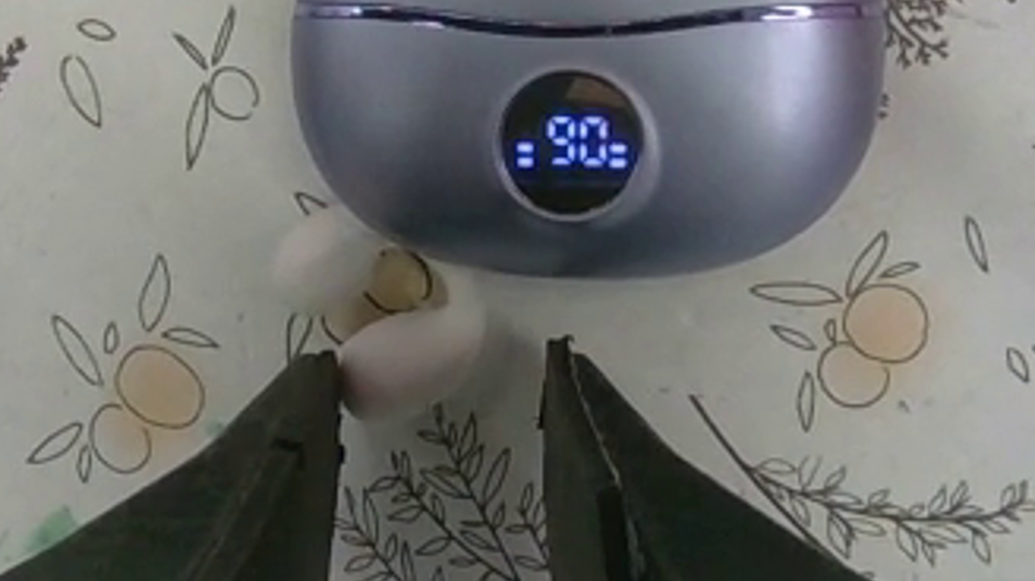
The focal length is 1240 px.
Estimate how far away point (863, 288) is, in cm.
15.0
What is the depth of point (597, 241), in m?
0.130
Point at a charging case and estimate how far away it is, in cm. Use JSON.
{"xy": [588, 52], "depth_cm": 12.3}
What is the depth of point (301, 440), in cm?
11.4
